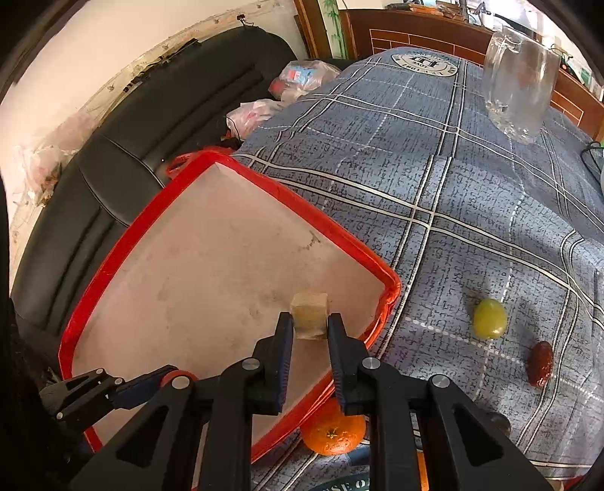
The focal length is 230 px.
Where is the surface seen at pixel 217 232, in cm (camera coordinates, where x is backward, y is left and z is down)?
(-17.9, 7.4, -2.2)

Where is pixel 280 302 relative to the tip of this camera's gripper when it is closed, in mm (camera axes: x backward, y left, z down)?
(-21, 19, -8)

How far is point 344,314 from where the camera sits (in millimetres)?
139

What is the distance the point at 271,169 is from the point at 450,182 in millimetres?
157

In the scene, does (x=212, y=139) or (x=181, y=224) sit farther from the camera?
(x=212, y=139)

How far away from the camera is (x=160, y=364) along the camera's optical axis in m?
0.142

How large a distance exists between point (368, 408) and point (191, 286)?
0.152m

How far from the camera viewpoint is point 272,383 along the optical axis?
0.072 meters

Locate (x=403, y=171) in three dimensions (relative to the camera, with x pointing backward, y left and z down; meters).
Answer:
(-0.168, -0.077, -0.072)

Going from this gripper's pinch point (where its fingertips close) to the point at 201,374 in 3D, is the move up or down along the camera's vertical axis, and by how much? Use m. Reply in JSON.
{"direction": "down", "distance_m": 0.044}

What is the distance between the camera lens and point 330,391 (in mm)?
102

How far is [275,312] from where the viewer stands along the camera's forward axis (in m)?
0.148

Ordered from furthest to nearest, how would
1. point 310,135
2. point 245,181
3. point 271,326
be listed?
point 310,135 → point 245,181 → point 271,326

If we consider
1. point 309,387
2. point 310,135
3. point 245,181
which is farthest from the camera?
point 310,135

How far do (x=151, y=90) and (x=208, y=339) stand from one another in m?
0.902

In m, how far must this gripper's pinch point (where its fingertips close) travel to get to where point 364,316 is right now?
0.034

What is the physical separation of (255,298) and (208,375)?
6.6 cm

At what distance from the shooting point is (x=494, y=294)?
4.75 inches

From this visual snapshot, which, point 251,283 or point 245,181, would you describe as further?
point 245,181

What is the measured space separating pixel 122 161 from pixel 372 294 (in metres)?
0.854

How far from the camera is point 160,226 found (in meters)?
0.186

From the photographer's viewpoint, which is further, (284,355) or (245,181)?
(245,181)

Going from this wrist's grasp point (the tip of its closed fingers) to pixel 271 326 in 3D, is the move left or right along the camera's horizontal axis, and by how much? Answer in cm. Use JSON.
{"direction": "left", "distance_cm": 2.5}

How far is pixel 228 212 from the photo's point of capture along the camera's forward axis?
0.185m

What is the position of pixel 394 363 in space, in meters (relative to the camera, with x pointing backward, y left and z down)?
(-0.124, -0.053, 0.063)

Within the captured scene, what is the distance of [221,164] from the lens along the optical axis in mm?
190

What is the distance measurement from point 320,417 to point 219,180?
198 mm
